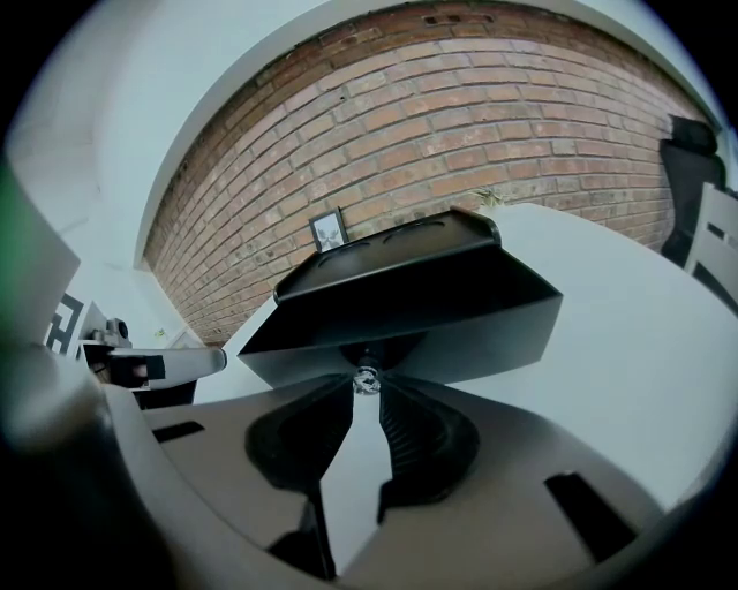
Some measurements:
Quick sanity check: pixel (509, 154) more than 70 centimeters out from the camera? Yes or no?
no
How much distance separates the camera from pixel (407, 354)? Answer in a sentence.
The distance between the lens and pixel (407, 354) is 12 centimeters.
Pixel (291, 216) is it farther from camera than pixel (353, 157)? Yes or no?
yes
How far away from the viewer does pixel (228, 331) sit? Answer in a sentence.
The picture puts pixel (228, 331) at a depth of 99 centimeters.
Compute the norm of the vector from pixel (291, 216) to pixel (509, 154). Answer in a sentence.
The estimated distance from pixel (509, 154) to pixel (291, 216) is 69 centimeters.
